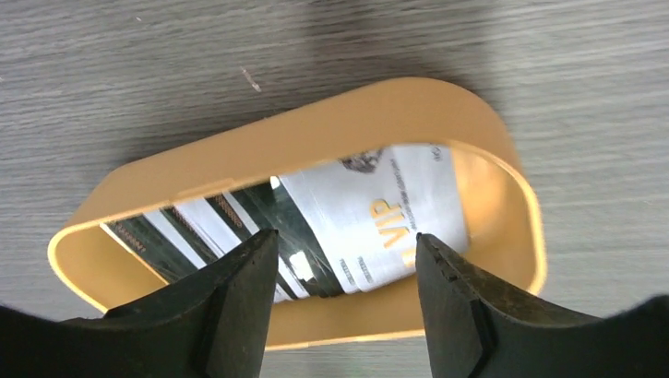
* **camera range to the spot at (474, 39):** 4.9 in.
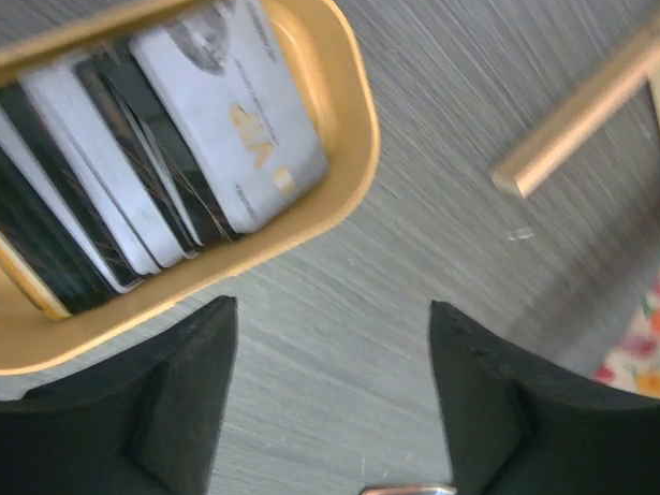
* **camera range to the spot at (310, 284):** 10.3 in.
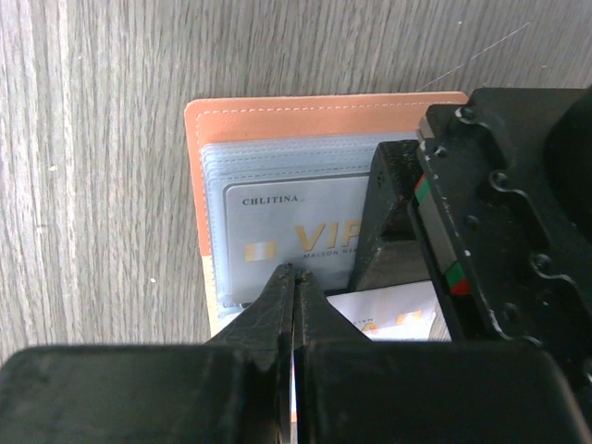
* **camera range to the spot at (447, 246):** 3.5 in.
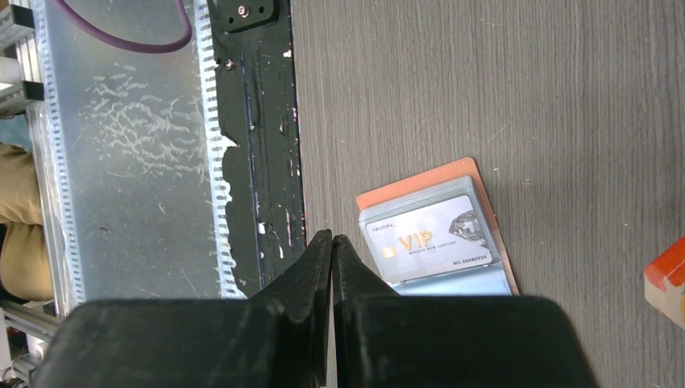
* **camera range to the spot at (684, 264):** 5.5 in.
